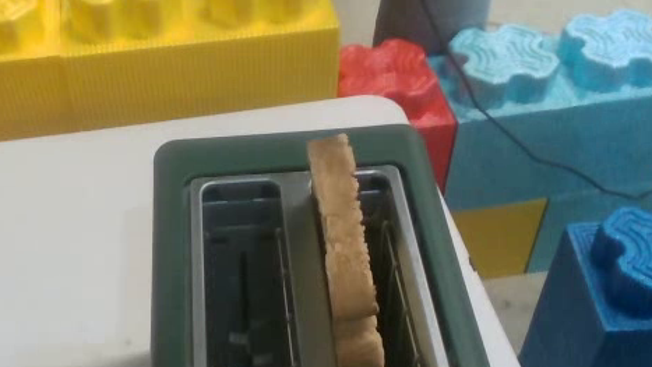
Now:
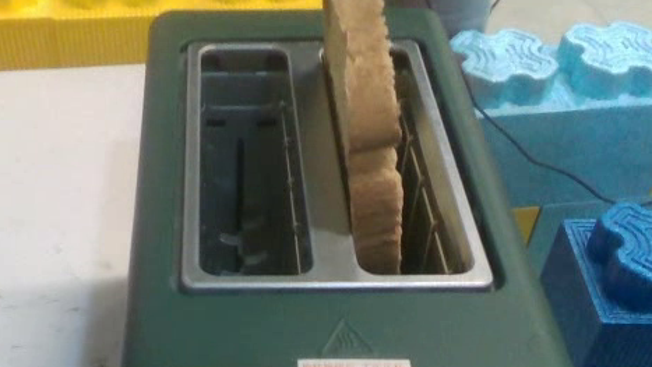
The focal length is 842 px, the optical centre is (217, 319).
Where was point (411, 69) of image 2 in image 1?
[392, 194]
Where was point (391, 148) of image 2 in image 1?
[371, 317]
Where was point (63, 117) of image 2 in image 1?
[78, 187]
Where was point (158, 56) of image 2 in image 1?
[164, 196]
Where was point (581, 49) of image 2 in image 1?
[582, 42]
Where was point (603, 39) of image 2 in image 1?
[604, 30]
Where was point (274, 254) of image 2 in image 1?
[279, 356]
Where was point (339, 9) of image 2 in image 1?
[321, 192]
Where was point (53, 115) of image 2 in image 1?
[69, 185]
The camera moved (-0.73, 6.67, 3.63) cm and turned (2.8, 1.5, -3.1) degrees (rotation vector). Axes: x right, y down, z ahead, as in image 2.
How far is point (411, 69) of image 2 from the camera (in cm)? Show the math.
In image 1: (392, 194)
Lens distortion: small
Without the rotation = (392, 194) rotated by (-2.8, -1.5, 3.1) degrees = (374, 245)
Disparity in y = 245 - 69 = 176 px
Pixels from centre = 245 - 319 = -74 px
Depth = (focal length · move down - pixels from centre · move ahead) / disparity = (842 · 6.67 - (-74) · 3.63) / 176 = (5616.14 - (-268.62)) / 176 = 5884.76 / 176 = 33.4 cm
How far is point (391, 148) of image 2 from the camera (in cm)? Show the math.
In image 1: (371, 317)
Lens distortion: small
Without the rotation = (371, 317) rotated by (-2.8, -1.5, 3.1) degrees = (347, 366)
Disparity in y = 366 - 148 = 218 px
Pixels from centre = 366 - 319 = 47 px
Depth = (focal length · move down - pixels from centre · move ahead) / disparity = (842 · 6.67 - 47 · 3.63) / 218 = (5616.14 - 170.61) / 218 = 5445.53 / 218 = 25.0 cm
